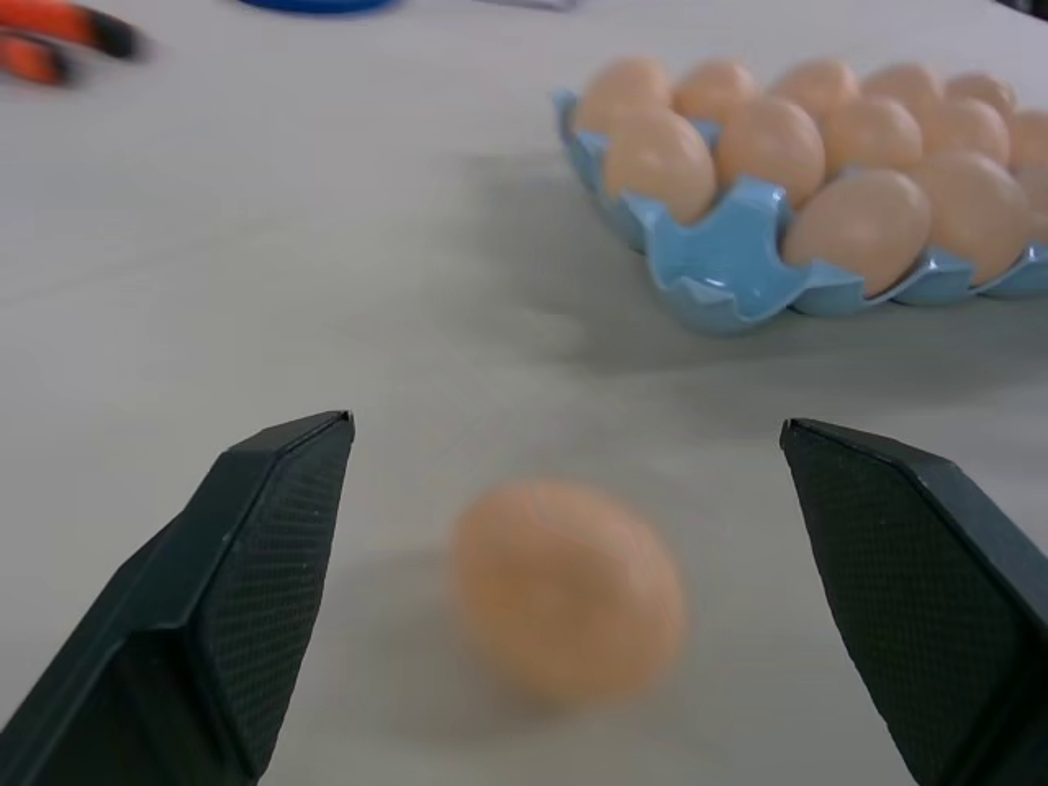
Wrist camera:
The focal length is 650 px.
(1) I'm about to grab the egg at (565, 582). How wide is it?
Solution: ~5 cm
